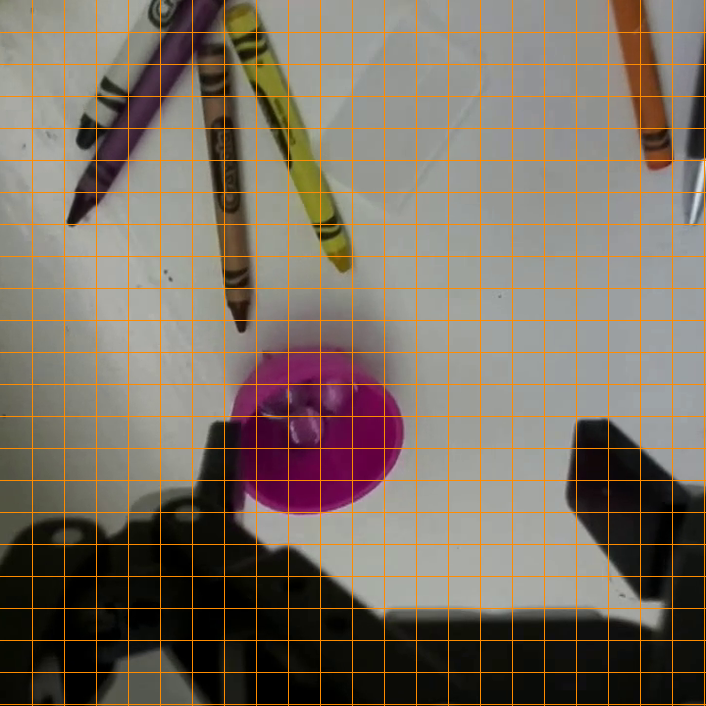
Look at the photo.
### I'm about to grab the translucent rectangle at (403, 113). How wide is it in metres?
Approximately 0.036 m.

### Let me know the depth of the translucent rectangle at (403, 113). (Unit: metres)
Approximately 0.224 m.

